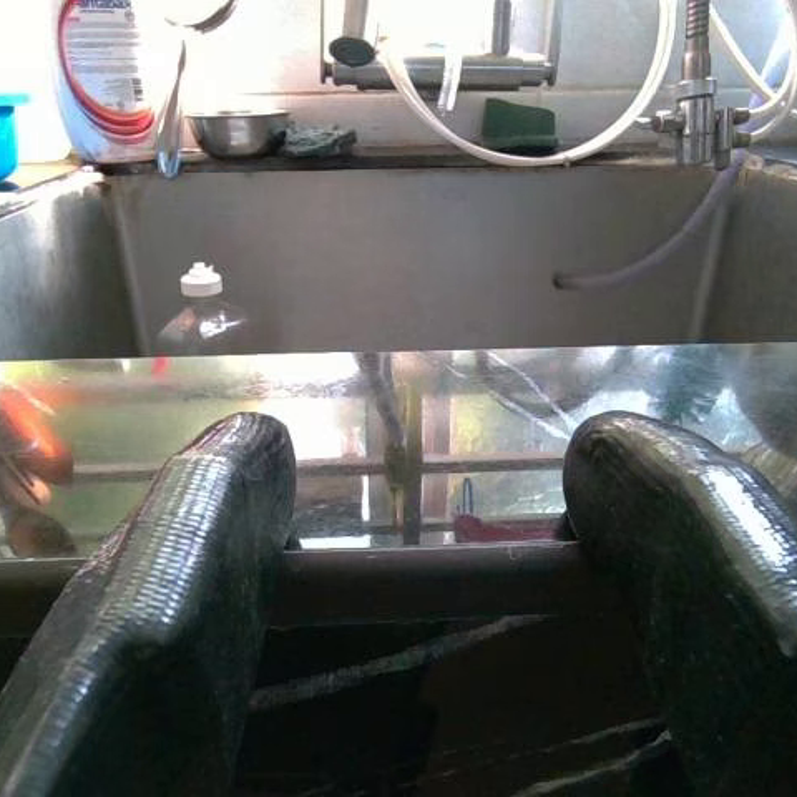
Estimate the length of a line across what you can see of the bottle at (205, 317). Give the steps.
Physical size ≈ 4.6 cm
Endpoints: (183, 309), (240, 331)
Size in the image = √((240 − 183)² + (331 − 309)²) = 61 px
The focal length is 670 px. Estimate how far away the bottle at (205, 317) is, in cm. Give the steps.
Distance = focal length × physical size / size in the image = 670 × 4.6 / 61 = 50.5 cm
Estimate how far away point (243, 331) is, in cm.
52.7
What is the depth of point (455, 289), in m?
0.599
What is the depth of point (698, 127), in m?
0.428
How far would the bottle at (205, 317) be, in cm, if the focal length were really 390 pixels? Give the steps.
Distance = focal length × physical size / size in the image = 390 × 4.6 / 61 = 29.4 cm
